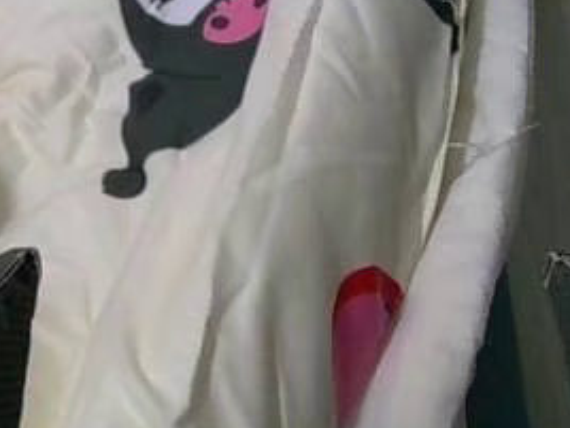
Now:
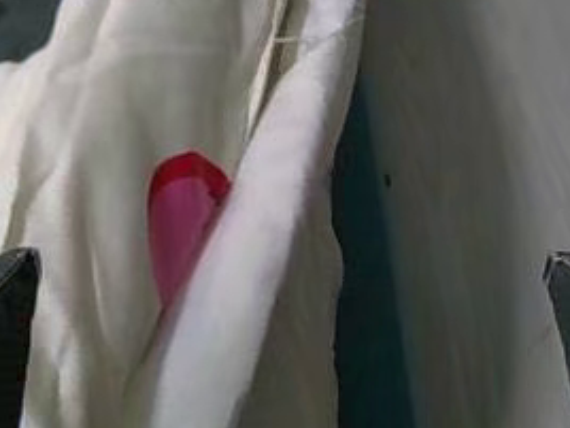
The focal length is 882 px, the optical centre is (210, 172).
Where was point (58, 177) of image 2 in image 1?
[250, 292]
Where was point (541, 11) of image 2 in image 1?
out of view
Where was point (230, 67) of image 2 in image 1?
[407, 174]
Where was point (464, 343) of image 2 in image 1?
out of view
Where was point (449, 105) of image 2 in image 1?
[565, 189]
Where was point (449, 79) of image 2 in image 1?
[566, 162]
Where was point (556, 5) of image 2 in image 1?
out of view
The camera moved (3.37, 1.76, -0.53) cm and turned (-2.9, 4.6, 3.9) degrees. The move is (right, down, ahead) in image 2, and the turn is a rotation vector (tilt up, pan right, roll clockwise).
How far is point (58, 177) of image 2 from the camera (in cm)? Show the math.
In image 1: (250, 292)
Lens distortion: small
With the camera's turn undone = (250, 292) rotated by (2.9, -4.6, -3.9) degrees = (186, 246)
Shift in x = 186 − 58 = 128 px
Pixels from centre = 186 − 210 = -24 px
Depth = (focal length × move right − pixels from centre × move ahead) ÷ shift = (882 × 3.37 − (-24) × (-0.53)) ÷ 128 = (2972.34 − 12.72) ÷ 128 = 2959.62 ÷ 128 = 23.1 cm
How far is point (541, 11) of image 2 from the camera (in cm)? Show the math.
In image 1: out of view, so can't triangulate
Depth ≈ 91.3 cm
